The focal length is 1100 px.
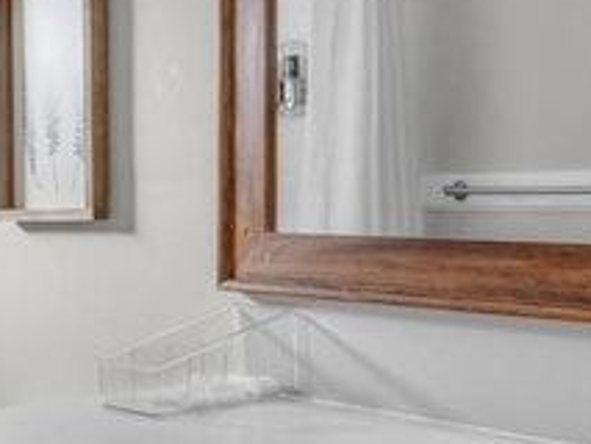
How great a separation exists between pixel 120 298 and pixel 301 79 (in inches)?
22.5

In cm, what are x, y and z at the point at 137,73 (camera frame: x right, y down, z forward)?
(-28, -27, 194)

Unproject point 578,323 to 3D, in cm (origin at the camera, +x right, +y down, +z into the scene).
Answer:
(33, 12, 134)

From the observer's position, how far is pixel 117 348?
77.9 inches

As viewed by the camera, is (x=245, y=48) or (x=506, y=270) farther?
(x=245, y=48)

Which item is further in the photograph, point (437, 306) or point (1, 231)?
point (1, 231)

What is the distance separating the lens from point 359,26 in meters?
1.59

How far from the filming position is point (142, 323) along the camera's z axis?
1.93 m

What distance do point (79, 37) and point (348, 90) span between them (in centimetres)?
67

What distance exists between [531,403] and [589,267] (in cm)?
19

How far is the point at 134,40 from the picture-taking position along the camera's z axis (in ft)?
6.36

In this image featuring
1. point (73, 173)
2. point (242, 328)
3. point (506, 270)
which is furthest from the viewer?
point (73, 173)

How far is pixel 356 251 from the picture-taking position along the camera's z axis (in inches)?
62.2

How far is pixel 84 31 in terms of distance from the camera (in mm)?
1997

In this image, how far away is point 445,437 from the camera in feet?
4.67

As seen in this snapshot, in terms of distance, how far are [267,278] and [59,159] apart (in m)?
0.61

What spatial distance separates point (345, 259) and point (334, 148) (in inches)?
6.5

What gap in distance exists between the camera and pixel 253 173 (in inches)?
67.3

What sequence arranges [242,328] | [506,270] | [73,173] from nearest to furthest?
[506,270]
[242,328]
[73,173]

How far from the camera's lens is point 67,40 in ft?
6.77

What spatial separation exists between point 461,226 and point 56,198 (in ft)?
3.03

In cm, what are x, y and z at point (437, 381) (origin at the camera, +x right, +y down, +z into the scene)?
(19, 21, 150)

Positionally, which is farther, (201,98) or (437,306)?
(201,98)
